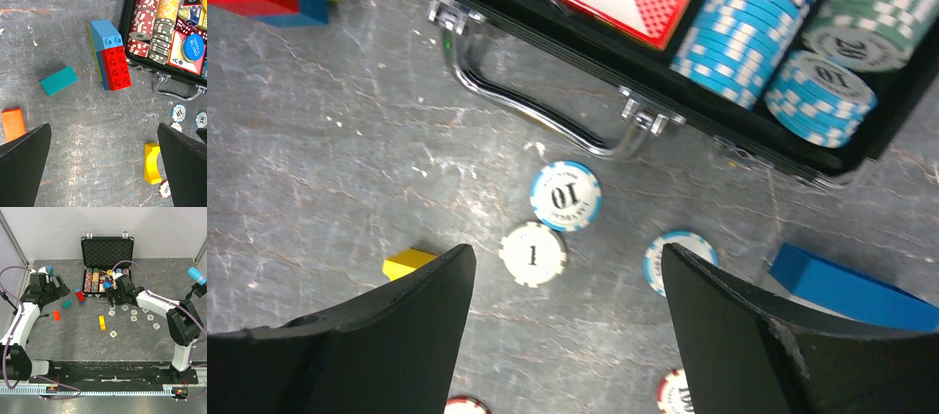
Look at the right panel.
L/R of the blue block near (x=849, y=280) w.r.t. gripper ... right
